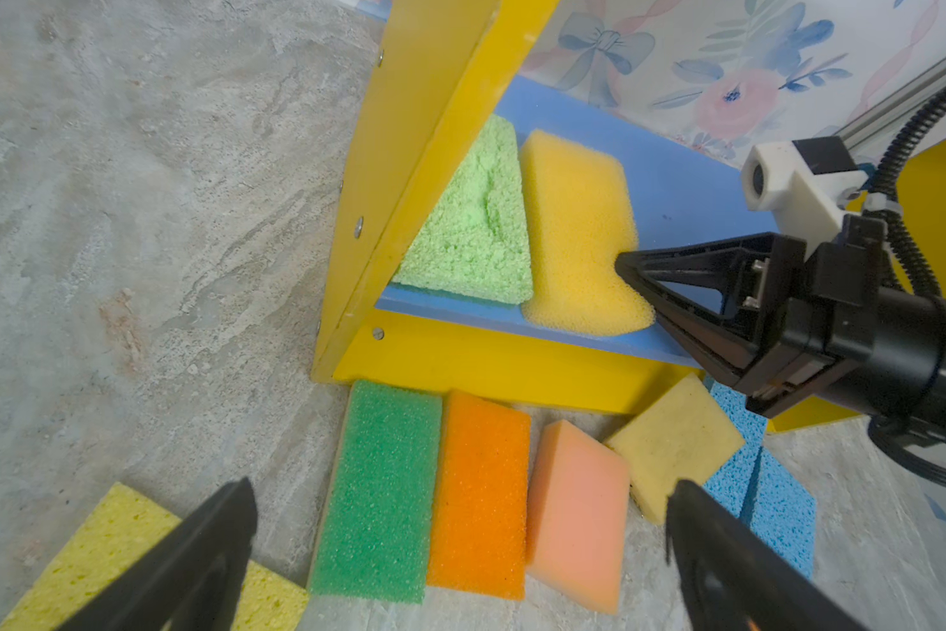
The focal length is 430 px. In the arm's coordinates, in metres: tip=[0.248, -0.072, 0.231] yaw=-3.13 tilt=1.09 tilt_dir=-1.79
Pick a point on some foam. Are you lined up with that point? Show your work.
Foam: pixel (580, 235)
Where the gripper would land if it went straight down: (309, 538)
Gap right in the picture ~ 0.100 m
Gap up in the picture ~ 0.132 m
Picture right, in the arm's axes = (cos(yaw), sin(yaw)) = (cos(-3.13), sin(-3.13)) = (-1.000, -0.012)
Picture up, in the arm's axes = (-sin(yaw), cos(yaw)) = (0.012, -1.000)
Move = gap right * picture right + gap up * picture up = 0.100 * (-1.000, -0.012) + 0.132 * (0.012, -1.000) = (-0.098, -0.133) m
Target = tip + move = (0.248, -0.072) + (-0.098, -0.133) = (0.150, -0.205) m
Length of the move = sqrt((-0.098)**2 + (-0.133)**2) = 0.165 m
Lined up (within 0.02 m)? 0.165 >= 0.02, so no
